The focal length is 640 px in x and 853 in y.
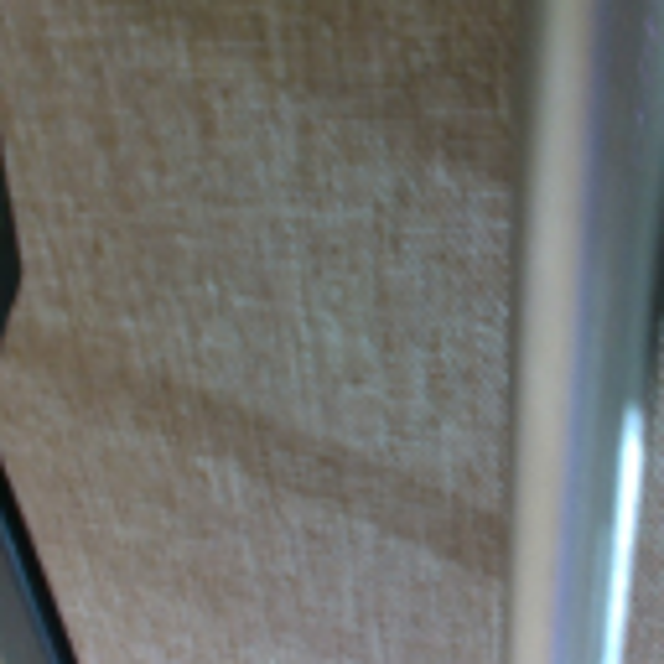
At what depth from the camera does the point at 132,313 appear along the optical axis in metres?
0.09

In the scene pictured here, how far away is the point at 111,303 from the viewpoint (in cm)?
8.7

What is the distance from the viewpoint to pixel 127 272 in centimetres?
8.5

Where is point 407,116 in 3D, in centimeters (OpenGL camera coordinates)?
(0.8, 1.7, -6.8)

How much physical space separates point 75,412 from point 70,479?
11 millimetres

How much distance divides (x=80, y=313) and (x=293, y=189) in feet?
0.12

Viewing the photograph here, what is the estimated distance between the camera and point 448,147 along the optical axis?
6.9 cm

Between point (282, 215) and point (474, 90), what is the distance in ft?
0.08

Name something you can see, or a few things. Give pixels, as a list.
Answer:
- drawer (261,339)

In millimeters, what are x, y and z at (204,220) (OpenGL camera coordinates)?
(-16, 10, -79)

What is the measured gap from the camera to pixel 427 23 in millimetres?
64

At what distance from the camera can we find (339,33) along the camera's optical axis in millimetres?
67

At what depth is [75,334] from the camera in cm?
9.1

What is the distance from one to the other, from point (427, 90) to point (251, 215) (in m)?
0.02

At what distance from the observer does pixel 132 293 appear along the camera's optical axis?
0.09 meters
